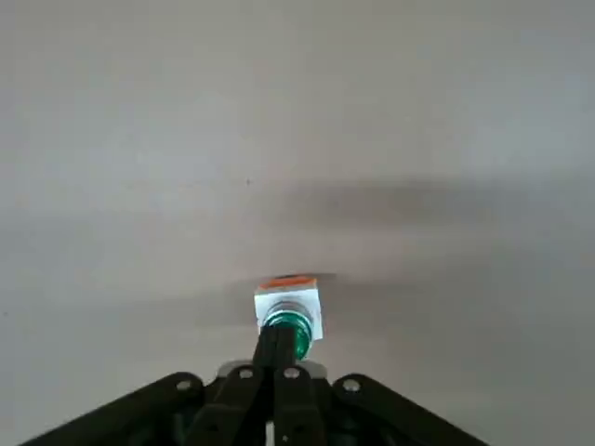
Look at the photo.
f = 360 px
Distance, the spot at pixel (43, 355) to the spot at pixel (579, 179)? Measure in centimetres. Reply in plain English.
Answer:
The actual distance between the spot at pixel (43, 355) and the spot at pixel (579, 179) is close to 38.5 centimeters.
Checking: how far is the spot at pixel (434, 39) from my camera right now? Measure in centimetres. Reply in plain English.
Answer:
From the viewpoint of this photo, the spot at pixel (434, 39) is 22.4 centimeters away.
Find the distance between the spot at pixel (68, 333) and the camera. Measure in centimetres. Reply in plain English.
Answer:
The camera is separated from the spot at pixel (68, 333) by 24.9 centimeters.
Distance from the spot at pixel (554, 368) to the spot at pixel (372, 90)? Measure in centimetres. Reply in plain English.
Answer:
Measured in 3D, the distance from the spot at pixel (372, 90) to the spot at pixel (554, 368) is 23.1 centimeters.
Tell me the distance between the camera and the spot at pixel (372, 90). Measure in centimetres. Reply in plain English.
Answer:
In this image, the depth of the spot at pixel (372, 90) is roughly 22.8 centimeters.
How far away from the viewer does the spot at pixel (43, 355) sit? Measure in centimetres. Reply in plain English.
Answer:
The camera is separated from the spot at pixel (43, 355) by 25.1 centimeters.
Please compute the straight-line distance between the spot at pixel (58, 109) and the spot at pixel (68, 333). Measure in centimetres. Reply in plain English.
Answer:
The spot at pixel (68, 333) lies at a distance from the spot at pixel (58, 109) of about 15.1 centimeters.
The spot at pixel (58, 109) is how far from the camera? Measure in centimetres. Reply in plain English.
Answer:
The range from the camera to the spot at pixel (58, 109) is 22.9 centimeters.
